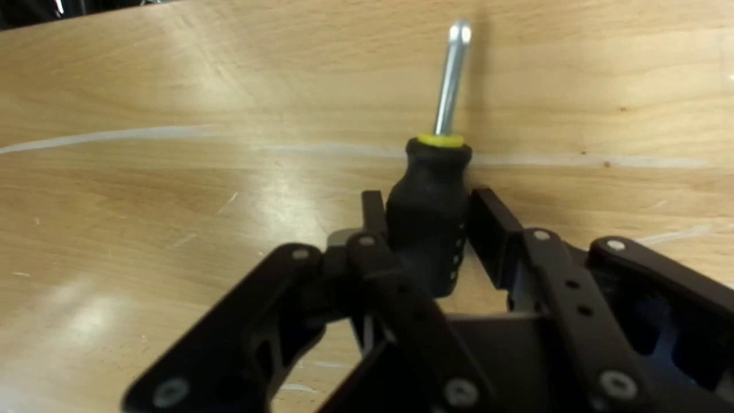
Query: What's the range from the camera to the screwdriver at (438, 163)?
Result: Roughly 15 cm.
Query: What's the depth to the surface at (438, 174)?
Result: Close to 15 cm.
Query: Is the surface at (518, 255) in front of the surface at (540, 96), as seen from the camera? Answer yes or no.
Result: yes
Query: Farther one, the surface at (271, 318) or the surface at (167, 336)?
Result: The surface at (167, 336).
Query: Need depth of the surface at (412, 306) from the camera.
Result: Around 9 cm.
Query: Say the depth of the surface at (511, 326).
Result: The depth is 9 cm.
